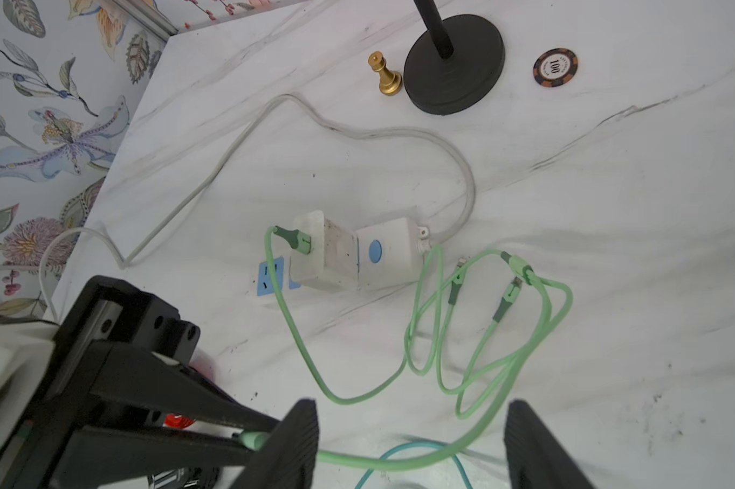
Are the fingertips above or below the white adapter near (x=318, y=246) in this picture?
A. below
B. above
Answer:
A
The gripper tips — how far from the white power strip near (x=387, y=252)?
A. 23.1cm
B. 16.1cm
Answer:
A
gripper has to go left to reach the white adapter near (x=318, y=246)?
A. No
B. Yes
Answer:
B
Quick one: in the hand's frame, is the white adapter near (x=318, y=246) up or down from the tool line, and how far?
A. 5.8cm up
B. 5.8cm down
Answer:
B
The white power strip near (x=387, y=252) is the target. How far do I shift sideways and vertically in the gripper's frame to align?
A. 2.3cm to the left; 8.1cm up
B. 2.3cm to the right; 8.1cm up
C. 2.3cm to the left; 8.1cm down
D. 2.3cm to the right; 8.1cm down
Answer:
C
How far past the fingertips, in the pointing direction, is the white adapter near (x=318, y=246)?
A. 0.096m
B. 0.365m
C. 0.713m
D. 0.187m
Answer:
D
